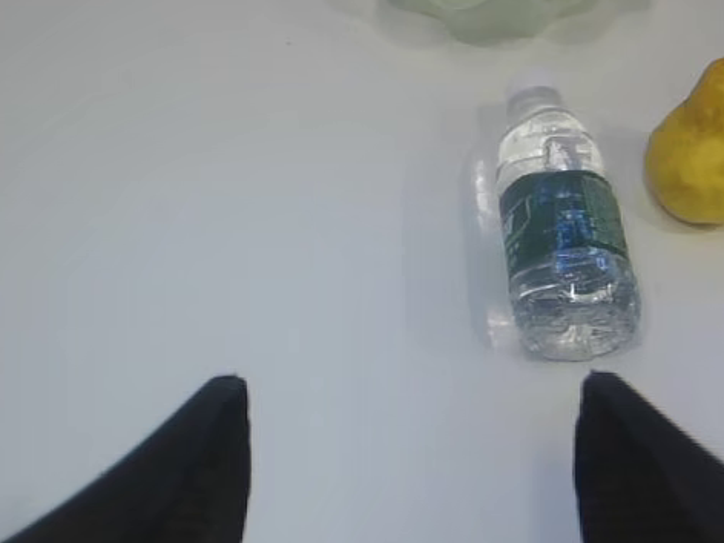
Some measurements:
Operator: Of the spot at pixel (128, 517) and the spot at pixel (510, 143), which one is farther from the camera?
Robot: spot at pixel (510, 143)
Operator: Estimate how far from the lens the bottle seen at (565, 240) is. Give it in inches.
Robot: 13.9
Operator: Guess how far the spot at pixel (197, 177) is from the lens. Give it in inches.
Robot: 18.5
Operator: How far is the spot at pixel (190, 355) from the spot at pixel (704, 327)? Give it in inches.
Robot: 10.5
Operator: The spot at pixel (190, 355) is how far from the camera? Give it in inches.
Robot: 15.6
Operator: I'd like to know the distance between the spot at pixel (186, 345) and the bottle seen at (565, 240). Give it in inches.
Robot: 7.9
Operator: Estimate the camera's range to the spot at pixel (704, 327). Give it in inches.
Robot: 15.2
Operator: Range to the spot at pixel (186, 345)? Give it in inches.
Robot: 15.8
